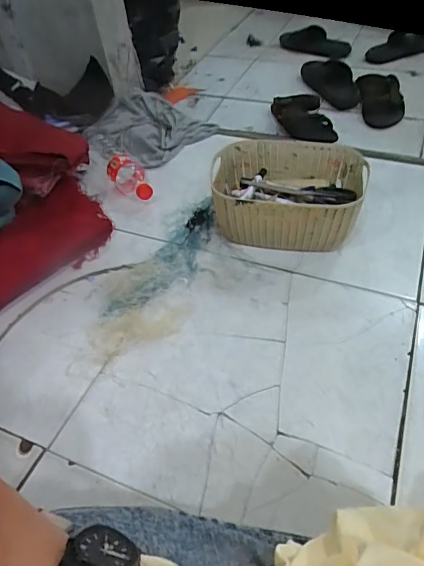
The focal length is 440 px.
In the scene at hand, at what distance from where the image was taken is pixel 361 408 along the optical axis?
557mm

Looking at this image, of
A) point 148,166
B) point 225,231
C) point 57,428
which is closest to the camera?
point 57,428

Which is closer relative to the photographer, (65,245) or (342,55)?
(65,245)

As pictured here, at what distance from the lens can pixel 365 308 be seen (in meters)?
0.656

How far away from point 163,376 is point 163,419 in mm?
64

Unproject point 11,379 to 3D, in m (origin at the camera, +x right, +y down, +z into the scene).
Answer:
(-0.286, 0.137, 0.625)

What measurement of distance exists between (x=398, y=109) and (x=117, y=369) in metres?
1.004

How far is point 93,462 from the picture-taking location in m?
0.537

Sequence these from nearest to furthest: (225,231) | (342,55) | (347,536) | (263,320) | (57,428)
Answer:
(347,536), (57,428), (263,320), (225,231), (342,55)

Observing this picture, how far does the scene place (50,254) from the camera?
0.761 m

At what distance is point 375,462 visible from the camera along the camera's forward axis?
1.692ft

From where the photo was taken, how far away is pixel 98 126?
1.084 m

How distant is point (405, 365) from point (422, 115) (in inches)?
33.31

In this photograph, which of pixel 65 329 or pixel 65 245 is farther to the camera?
pixel 65 245

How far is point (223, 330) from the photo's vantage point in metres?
0.657

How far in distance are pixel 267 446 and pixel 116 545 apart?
1.051 ft

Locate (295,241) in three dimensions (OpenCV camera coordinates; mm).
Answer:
(137, -68, 727)

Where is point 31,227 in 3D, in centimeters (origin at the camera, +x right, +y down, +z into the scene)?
(-30.8, -9.4, 74.8)

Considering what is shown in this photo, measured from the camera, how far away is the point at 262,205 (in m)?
0.680

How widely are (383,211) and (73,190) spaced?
577 millimetres

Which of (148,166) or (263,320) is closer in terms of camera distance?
(263,320)

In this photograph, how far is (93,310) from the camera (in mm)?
713

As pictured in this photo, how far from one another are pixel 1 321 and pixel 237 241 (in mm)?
407
